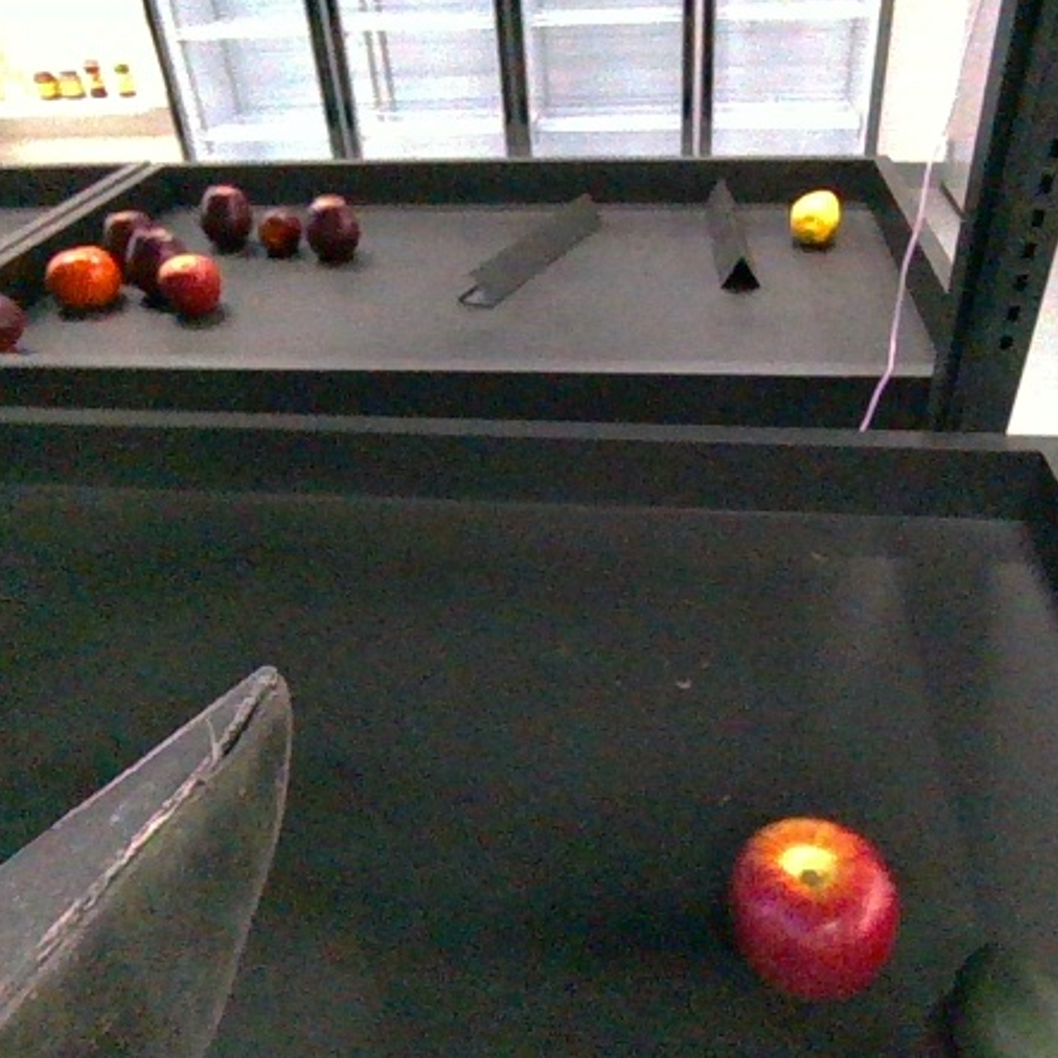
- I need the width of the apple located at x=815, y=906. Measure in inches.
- 3.1 inches
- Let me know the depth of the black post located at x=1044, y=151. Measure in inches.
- 25.7 inches
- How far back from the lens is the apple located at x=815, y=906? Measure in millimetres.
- 444 millimetres
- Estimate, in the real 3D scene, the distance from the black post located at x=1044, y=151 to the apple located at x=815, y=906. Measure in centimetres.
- 52.2 centimetres
